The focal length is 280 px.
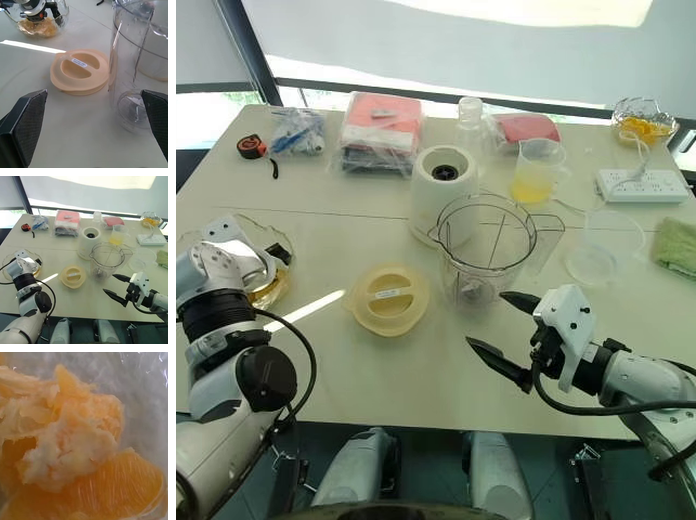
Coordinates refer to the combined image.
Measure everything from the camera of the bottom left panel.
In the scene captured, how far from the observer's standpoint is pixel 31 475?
0.08 meters

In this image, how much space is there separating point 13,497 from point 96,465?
0.03 metres

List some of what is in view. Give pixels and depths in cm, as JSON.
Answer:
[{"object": "orange segments", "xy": [68, 456], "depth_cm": 8.4}]

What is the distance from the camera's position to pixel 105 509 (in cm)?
8.9

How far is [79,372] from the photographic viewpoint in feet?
0.39

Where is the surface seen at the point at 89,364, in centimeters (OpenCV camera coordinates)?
(0.2, -3.1, 11.9)

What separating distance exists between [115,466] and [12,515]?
0.04 meters

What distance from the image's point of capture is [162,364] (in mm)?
128

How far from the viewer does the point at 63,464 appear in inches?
3.32

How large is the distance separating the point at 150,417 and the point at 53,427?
57 millimetres

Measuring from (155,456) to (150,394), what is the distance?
0.091 ft

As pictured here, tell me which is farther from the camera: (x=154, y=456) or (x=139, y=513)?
(x=154, y=456)

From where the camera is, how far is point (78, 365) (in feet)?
0.39

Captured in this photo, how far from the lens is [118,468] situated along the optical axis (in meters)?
0.09

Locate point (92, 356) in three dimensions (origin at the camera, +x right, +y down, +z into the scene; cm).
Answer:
(0.4, -3.4, 11.9)

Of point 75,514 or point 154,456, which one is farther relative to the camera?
point 154,456

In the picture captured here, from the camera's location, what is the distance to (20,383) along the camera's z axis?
88mm
